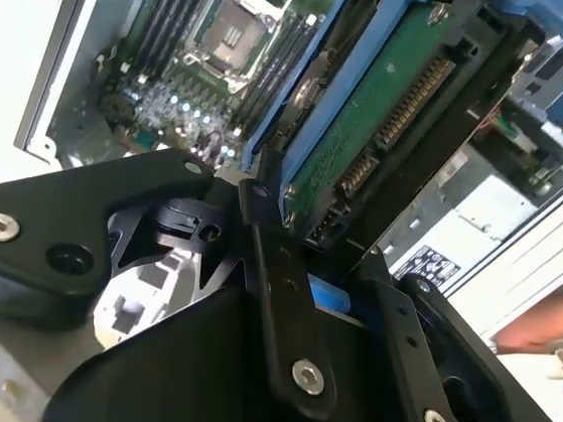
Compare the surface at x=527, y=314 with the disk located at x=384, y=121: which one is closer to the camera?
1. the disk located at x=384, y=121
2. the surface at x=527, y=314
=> 1. the disk located at x=384, y=121
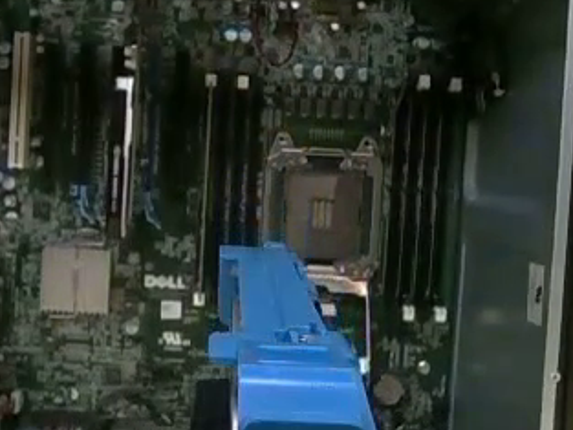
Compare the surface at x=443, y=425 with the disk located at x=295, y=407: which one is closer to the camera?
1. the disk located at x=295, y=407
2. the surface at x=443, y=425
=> 1. the disk located at x=295, y=407
